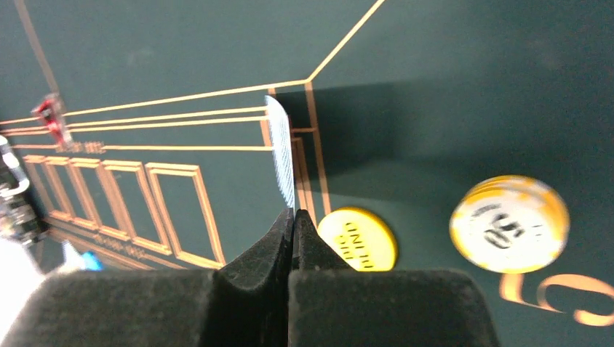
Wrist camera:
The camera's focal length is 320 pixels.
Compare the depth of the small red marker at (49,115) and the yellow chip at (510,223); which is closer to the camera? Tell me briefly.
The closer one is the yellow chip.
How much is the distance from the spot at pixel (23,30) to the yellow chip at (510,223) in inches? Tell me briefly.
It's about 19.7 in.
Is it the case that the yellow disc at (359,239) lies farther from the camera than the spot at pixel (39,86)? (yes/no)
no
